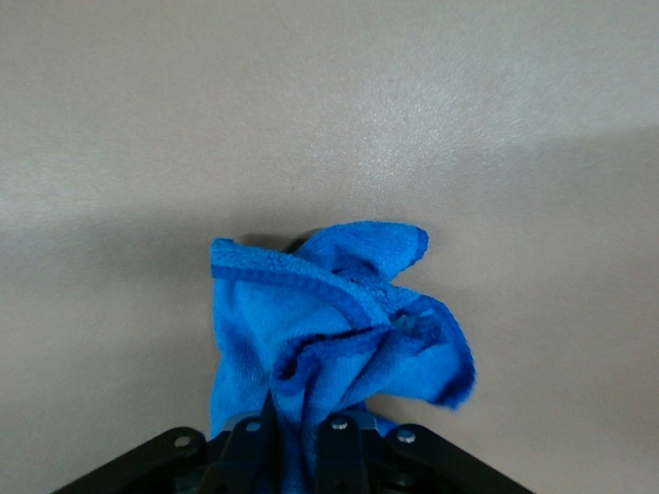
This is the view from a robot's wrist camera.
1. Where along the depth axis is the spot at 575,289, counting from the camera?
approx. 0.163 m
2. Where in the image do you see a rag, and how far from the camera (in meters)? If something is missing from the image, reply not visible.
335,324, 0.129 m
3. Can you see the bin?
no
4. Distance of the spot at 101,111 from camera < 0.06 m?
no
